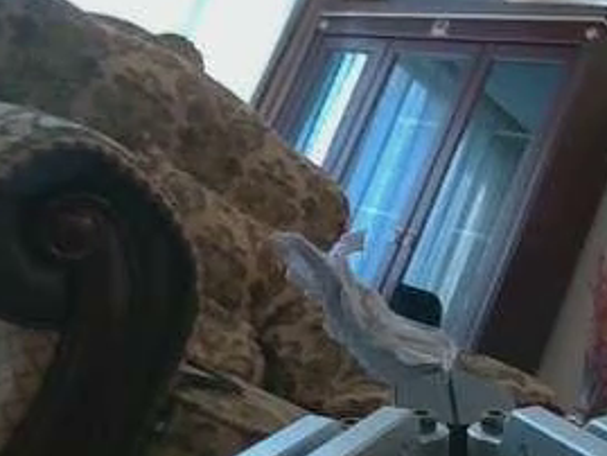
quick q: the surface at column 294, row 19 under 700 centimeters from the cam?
yes
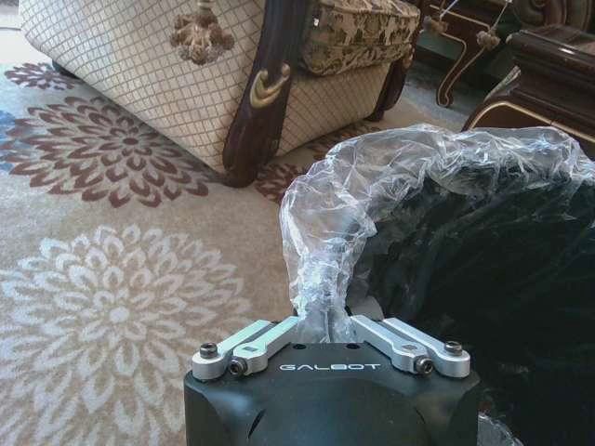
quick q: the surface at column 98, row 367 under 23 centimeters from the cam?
no
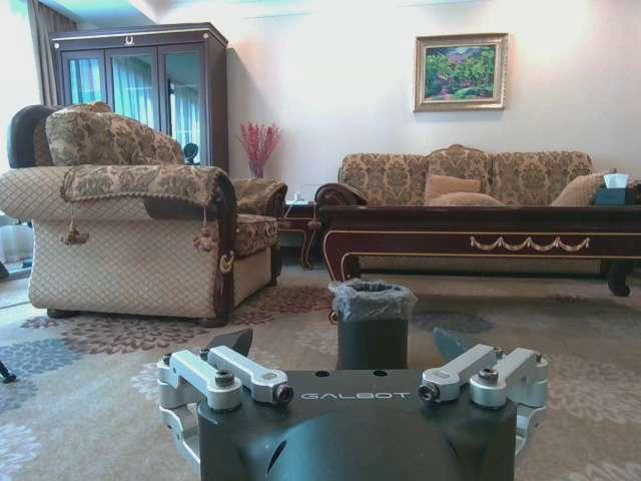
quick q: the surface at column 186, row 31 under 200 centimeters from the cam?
no
